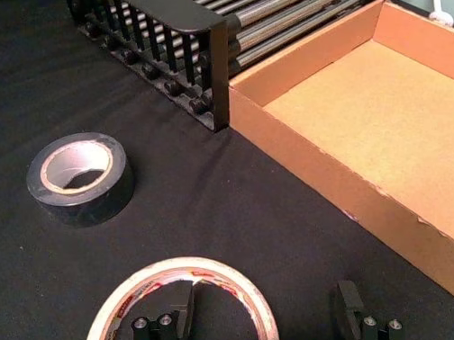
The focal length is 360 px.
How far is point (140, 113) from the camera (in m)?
0.285
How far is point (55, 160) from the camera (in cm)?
22.3
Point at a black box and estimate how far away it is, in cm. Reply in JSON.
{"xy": [152, 11], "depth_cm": 21.3}
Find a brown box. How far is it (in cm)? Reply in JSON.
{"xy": [358, 211], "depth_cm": 21.7}
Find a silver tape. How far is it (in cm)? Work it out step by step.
Location: (100, 205)
Edge pixels: (38, 202), (127, 157)
Size in the image = sqrt((127 - 38)^2 + (202 - 157)^2) = 100 px
Real size ≈ 5.6 cm
Distance = focal length * real size / size in the image = 360 * 5.6 / 100 = 20.2 cm
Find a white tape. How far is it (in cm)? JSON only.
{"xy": [198, 269], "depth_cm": 19.7}
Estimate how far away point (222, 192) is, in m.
0.237
